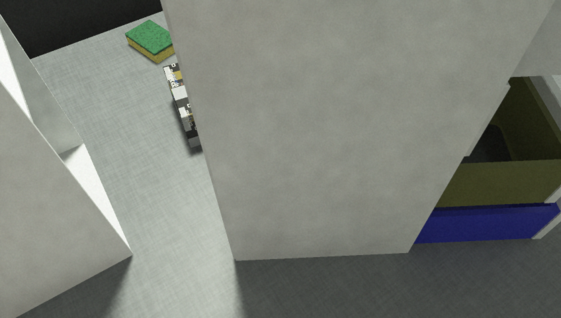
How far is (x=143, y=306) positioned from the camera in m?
0.523

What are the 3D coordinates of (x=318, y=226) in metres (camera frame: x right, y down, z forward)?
(0.045, 0.080, 0.483)

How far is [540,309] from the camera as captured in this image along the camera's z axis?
1.682ft

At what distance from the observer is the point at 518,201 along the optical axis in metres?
0.476

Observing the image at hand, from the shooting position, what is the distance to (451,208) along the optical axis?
590 millimetres

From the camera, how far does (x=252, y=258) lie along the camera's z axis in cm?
55.2

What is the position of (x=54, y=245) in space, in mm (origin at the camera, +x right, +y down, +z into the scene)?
(-258, 99, 464)

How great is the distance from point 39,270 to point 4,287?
0.125 ft

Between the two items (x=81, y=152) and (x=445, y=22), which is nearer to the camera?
(x=445, y=22)

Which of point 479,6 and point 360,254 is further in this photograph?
point 360,254

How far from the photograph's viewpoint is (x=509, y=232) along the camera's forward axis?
1.790 ft

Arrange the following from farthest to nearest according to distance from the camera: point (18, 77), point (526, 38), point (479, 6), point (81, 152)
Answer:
1. point (81, 152)
2. point (18, 77)
3. point (526, 38)
4. point (479, 6)

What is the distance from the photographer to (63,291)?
0.534 metres

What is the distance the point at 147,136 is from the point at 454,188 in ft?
1.606

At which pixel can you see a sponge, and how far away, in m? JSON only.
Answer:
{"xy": [151, 40], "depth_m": 0.802}

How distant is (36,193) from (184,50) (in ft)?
0.796

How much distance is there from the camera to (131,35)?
2.669 feet

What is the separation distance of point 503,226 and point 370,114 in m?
0.320
